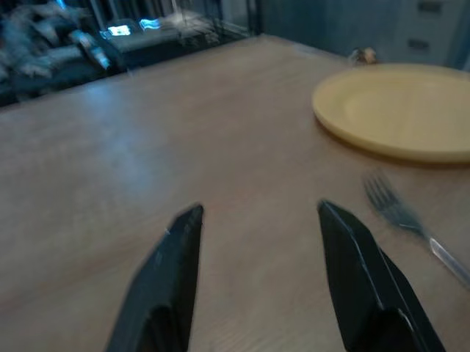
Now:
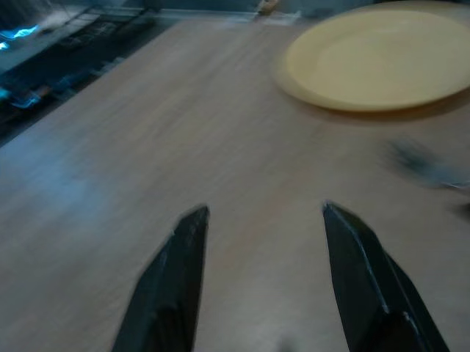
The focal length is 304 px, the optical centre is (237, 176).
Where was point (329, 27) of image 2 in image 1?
[372, 70]
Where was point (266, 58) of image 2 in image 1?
[305, 82]
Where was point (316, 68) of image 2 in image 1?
[339, 99]
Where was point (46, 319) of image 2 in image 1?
[28, 216]
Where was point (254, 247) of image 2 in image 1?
hidden
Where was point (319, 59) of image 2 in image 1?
[346, 93]
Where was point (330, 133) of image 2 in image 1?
[320, 155]
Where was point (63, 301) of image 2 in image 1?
[46, 208]
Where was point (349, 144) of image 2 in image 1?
[331, 167]
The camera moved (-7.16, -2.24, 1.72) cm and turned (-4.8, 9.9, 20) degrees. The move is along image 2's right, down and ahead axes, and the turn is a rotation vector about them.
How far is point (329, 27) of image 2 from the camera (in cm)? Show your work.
Match in image 1: (372, 70)
Lens distortion: small
With the camera's turn undone = (372, 70) rotated by (4.8, -9.9, -20) degrees = (271, 16)
Disparity in x = 271 − 329 = -58 px
Pixels from centre = 271 − 237 = 34 px
Depth = (focal length × move right − pixels from centre × move ahead) ÷ disparity = (304 × (-7.16) − 34 × 1.72) ÷ (-58) = (-2176.64 − 58.48) ÷ (-58) = -2235.12 ÷ (-58) = 38.5 cm
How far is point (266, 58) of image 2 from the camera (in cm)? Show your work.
Match in image 1: (305, 82)
Lens distortion: small
With the camera's turn undone = (305, 82) rotated by (4.8, -9.9, -20) degrees = (213, 46)
Disparity in x = 213 − 266 = -53 px
Pixels from centre = 213 − 237 = -24 px
Depth = (focal length × move right − pixels from centre × move ahead) ÷ disparity = (304 × (-7.16) − (-24) × 1.72) ÷ (-53) = (-2176.64 − (-41.28)) ÷ (-53) = -2135.36 ÷ (-53) = 40.3 cm
